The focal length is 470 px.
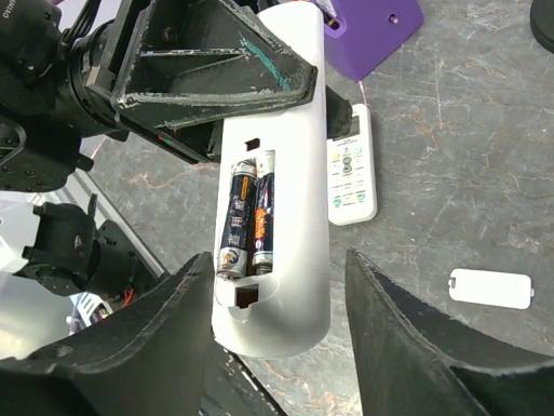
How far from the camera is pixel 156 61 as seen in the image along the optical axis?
19.5 centimetres

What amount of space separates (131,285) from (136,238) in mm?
75

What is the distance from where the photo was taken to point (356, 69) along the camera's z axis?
20.57 inches

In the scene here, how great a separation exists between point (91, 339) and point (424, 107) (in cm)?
45.7

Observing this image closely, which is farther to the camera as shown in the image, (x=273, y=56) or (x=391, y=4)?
(x=391, y=4)

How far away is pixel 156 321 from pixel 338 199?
0.385 metres

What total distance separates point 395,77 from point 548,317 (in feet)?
0.948

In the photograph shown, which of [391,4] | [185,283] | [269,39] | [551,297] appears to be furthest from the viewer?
[391,4]

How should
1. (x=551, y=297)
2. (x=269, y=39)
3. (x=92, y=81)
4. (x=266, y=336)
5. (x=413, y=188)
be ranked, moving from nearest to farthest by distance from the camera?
(x=266, y=336) < (x=269, y=39) < (x=92, y=81) < (x=551, y=297) < (x=413, y=188)

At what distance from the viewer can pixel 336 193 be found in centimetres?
46.6

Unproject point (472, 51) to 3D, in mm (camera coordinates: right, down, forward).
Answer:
(201, -161, 475)

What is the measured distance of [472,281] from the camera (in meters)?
0.385

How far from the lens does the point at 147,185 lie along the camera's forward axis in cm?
66.3

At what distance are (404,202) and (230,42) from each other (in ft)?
0.994

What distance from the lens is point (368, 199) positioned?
0.446 m

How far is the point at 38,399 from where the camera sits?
1.87 inches

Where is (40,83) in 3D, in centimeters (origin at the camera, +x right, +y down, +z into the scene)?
(-13.4, -7.0, 26.4)

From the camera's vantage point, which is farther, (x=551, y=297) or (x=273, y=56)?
(x=551, y=297)

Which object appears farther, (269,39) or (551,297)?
(551,297)

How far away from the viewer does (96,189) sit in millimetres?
721

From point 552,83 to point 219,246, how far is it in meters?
0.393

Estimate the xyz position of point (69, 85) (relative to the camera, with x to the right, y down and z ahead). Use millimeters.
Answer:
(-116, -68, 260)

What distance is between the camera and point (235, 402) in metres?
0.457
